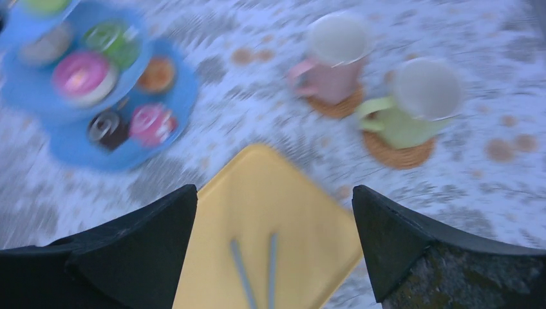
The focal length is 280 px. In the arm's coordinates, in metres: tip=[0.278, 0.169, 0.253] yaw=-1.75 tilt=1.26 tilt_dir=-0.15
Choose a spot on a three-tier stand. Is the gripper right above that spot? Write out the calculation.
Three-tier stand: pixel (31, 94)
Where the gripper would land: (290, 238)
Error right in the image ≈ -0.326 m
Error up in the image ≈ 0.169 m
Image right, in the arm's axes = (cos(yaw), sin(yaw)) = (cos(-1.75), sin(-1.75)) = (-0.178, -0.984)
Image up, in the arm's axes = (-sin(yaw), cos(yaw)) = (0.984, -0.178)
Move = error right × image right + error up × image up = -0.326 × (-0.178, -0.984) + 0.169 × (0.984, -0.178) = (0.224, 0.291) m
Target = tip + move = (0.278, 0.169) + (0.224, 0.291) = (0.502, 0.460) m
Distance to move = √(0.224² + 0.291²) = 0.367 m
Lined up (within 0.02 m)? 0.367 ≥ 0.02, so no
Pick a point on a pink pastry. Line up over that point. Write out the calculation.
Pink pastry: pixel (84, 73)
Where the gripper would land: (290, 238)
Error right in the image ≈ -0.235 m
Error up in the image ≈ 0.176 m
Image right, in the arm's axes = (cos(yaw), sin(yaw)) = (cos(-1.75), sin(-1.75)) = (-0.178, -0.984)
Image up, in the arm's axes = (-sin(yaw), cos(yaw)) = (0.984, -0.178)
Move = error right × image right + error up × image up = -0.235 × (-0.178, -0.984) + 0.176 × (0.984, -0.178) = (0.215, 0.200) m
Target = tip + move = (0.278, 0.169) + (0.215, 0.200) = (0.493, 0.369) m
Distance to move = √(0.215² + 0.200²) = 0.294 m
Already lined up (within 0.02 m)? 0.294 ≥ 0.02, so no
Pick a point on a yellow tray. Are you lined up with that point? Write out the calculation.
Yellow tray: pixel (260, 199)
Where the gripper would land: (290, 238)
Error right in the image ≈ -0.042 m
Error up in the image ≈ 0.053 m
Image right, in the arm's axes = (cos(yaw), sin(yaw)) = (cos(-1.75), sin(-1.75)) = (-0.178, -0.984)
Image up, in the arm's axes = (-sin(yaw), cos(yaw)) = (0.984, -0.178)
Move = error right × image right + error up × image up = -0.042 × (-0.178, -0.984) + 0.053 × (0.984, -0.178) = (0.060, 0.032) m
Target = tip + move = (0.278, 0.169) + (0.060, 0.032) = (0.338, 0.201) m
Distance to move = √(0.060² + 0.032²) = 0.068 m
Lined up (within 0.02 m)? 0.068 ≥ 0.02, so no
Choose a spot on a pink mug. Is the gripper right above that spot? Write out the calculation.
Pink mug: pixel (340, 41)
Where the gripper would land: (290, 238)
Error right in the image ≈ 0.070 m
Error up in the image ≈ 0.223 m
Image right, in the arm's axes = (cos(yaw), sin(yaw)) = (cos(-1.75), sin(-1.75)) = (-0.178, -0.984)
Image up, in the arm's axes = (-sin(yaw), cos(yaw)) = (0.984, -0.178)
Move = error right × image right + error up × image up = 0.070 × (-0.178, -0.984) + 0.223 × (0.984, -0.178) = (0.207, -0.109) m
Target = tip + move = (0.278, 0.169) + (0.207, -0.109) = (0.485, 0.060) m
Distance to move = √(0.207² + (-0.109)²) = 0.234 m
Lined up (within 0.02 m)? 0.234 ≥ 0.02, so no
